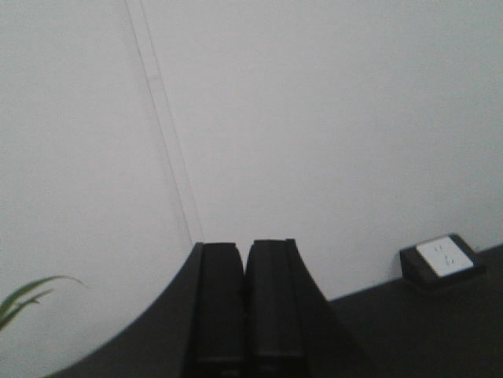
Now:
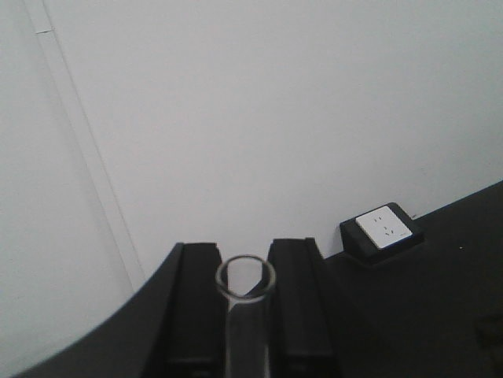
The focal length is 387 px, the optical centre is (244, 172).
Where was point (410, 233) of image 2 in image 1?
[472, 264]
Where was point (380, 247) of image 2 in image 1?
[439, 275]
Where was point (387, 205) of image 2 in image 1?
[449, 236]
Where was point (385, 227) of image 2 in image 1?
[446, 257]
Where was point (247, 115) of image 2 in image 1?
[315, 145]
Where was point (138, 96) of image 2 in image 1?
[222, 126]
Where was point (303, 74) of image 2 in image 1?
[368, 109]
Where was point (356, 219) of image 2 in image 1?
[416, 246]
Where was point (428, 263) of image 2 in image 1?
[489, 294]
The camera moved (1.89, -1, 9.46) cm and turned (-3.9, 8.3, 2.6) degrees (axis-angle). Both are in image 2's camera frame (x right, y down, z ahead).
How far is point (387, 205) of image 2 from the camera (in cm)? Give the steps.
In image 1: (449, 236)
Lens distortion: small
Without the rotation = (449, 236) rotated by (3.9, -8.3, -2.6) degrees = (382, 199)
Disparity in y = 199 - 205 = -6 px, too small to triangulate
Depth: about 87.8 cm
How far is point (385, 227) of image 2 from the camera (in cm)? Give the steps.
In image 1: (446, 257)
Lens distortion: small
Without the rotation = (446, 257) rotated by (3.9, -8.3, -2.6) degrees = (380, 218)
Disparity in y = 218 - 227 = -9 px, too small to triangulate
Depth: about 83.4 cm
